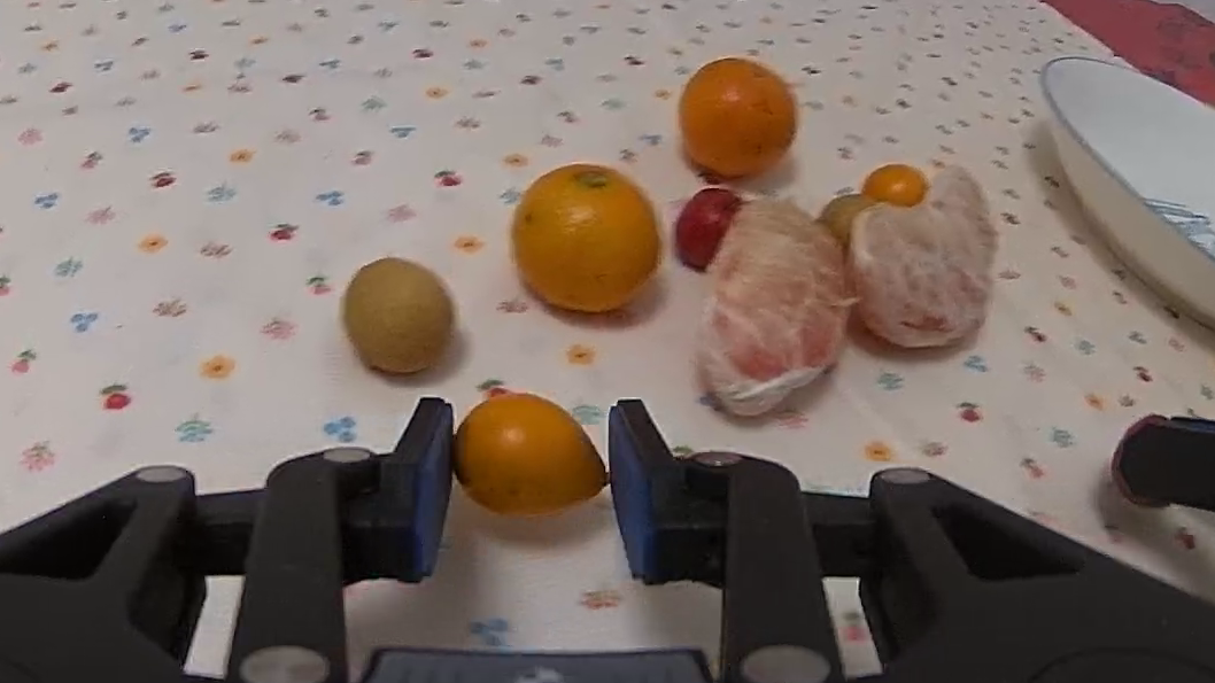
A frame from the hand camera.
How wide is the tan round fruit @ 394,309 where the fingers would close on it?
Approximately 2.6 cm
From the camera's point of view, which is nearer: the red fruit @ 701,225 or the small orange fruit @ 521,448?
The small orange fruit
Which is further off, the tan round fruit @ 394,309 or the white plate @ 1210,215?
The white plate
